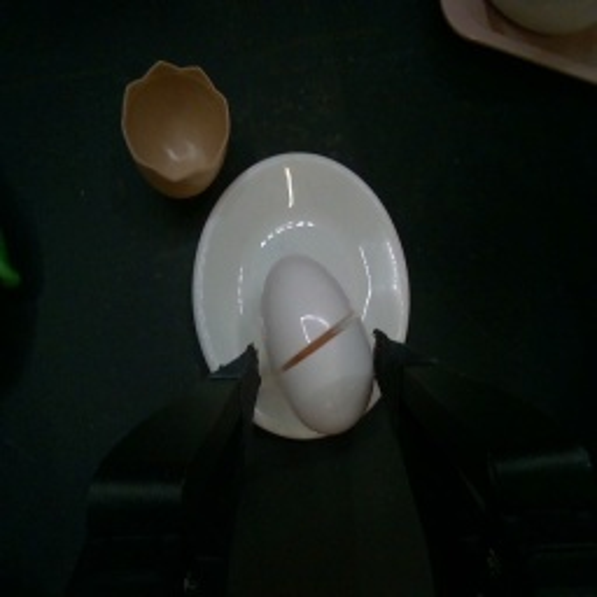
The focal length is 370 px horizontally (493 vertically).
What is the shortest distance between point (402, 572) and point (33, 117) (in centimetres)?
24.3

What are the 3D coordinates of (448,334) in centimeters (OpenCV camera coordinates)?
(7.6, 1.3, 18.7)

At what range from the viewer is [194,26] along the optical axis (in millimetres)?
198

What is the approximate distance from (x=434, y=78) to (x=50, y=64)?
0.21 meters

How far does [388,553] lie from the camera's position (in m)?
0.17

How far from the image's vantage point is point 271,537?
0.16 metres

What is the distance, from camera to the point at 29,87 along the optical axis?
183 millimetres

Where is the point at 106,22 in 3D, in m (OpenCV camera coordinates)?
(-0.103, -0.112, 0.193)

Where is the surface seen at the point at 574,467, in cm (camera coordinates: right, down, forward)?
(5.5, 2.5, 7.2)

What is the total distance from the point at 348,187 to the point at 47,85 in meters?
0.16

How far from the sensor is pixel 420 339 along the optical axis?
0.18 metres

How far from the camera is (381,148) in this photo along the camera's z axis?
0.654ft

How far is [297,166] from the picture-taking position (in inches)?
7.17

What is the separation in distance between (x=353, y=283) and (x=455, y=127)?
96 millimetres

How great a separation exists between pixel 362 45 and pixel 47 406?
213mm

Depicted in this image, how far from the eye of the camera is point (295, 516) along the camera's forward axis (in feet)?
0.54

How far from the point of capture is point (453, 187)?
0.20 m

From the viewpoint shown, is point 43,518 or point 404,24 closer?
point 43,518

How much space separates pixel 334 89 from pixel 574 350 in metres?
0.17
